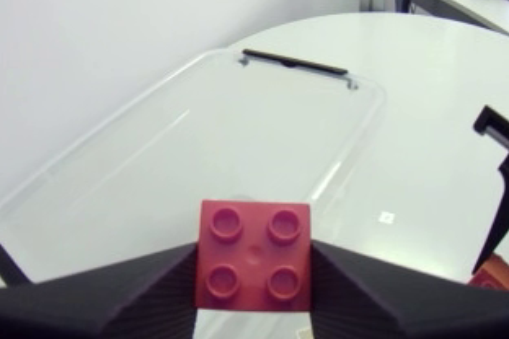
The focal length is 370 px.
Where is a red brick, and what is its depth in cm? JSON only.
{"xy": [255, 253], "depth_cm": 9.0}
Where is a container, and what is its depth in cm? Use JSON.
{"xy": [173, 145], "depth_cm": 34.7}
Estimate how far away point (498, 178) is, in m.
0.421
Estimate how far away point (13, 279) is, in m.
0.165
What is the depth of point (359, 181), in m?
0.450
